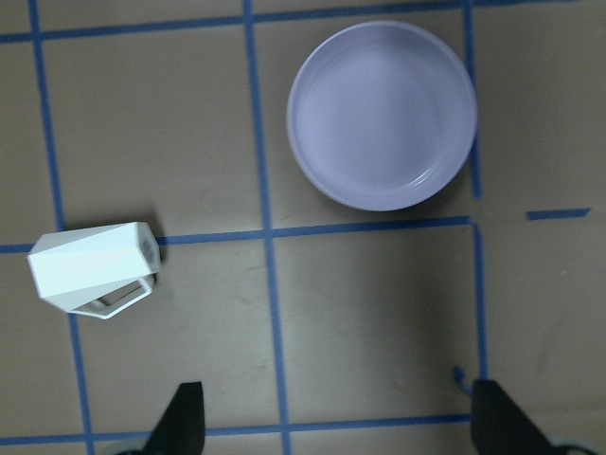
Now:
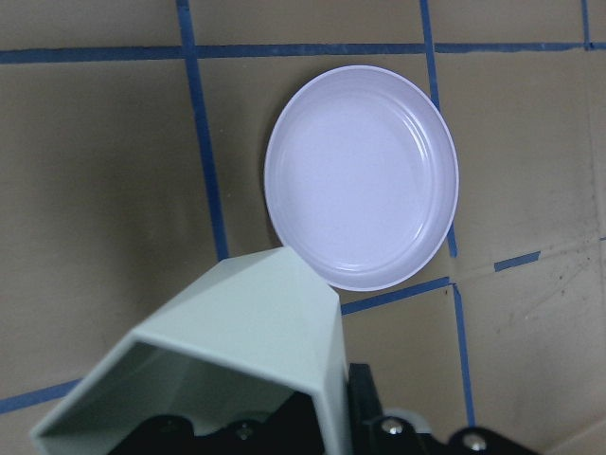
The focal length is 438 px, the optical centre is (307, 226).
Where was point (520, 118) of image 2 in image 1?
[575, 69]
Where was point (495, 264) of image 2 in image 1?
[527, 213]
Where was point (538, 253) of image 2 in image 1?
[587, 210]
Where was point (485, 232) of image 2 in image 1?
[517, 180]
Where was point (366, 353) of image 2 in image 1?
[376, 268]
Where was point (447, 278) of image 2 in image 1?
[467, 217]
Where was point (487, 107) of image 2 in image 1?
[532, 58]
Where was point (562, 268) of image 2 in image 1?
out of view
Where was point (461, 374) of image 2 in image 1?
[474, 310]
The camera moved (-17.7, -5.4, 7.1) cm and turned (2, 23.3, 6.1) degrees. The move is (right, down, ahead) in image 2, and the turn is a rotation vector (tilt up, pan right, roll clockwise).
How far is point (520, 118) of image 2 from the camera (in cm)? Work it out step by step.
Same point in image 1: (575, 69)
Lens distortion: small
Without the rotation = (575, 69) rotated by (-2, -23.3, -6.1) degrees = (354, 91)
Disparity in x = 354 - 520 = -166 px
Pixels from centre = 354 - 307 = 47 px
Depth = (focal length · move right - pixels from centre · move ahead) / disparity = (438 · (-17.7) - 47 · 7.1) / (-166) = (-7752.6 - 333.7) / (-166) = -8086.3 / (-166) = 48.7 cm
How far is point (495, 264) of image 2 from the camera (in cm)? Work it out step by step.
Same point in image 1: (527, 213)
Lens distortion: small
Without the rotation = (527, 213) rotated by (-2, -23.3, -6.1) degrees = (331, 217)
Disparity in x = 331 - 495 = -164 px
Pixels from centre = 331 - 307 = 24 px
Depth = (focal length · move right - pixels from centre · move ahead) / disparity = (438 · (-17.7) - 24 · 7.1) / (-164) = (-7752.6 - 170.4) / (-164) = -7923 / (-164) = 48.3 cm
